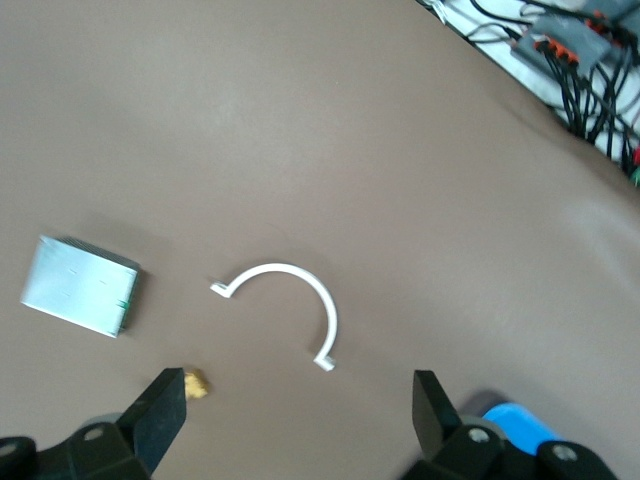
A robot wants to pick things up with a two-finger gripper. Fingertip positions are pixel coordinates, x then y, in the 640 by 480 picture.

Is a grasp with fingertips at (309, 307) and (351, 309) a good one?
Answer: Yes

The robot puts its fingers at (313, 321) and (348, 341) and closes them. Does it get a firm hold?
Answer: Yes

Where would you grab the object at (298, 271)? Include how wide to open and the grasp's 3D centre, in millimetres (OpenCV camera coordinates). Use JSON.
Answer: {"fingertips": [[303, 285], [315, 267]], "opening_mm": 30, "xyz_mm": [-19, 45, 537]}

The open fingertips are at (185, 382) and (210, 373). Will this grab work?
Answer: Yes

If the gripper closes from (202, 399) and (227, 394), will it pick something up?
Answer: No

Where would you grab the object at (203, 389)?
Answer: [[188, 387], [208, 375]]

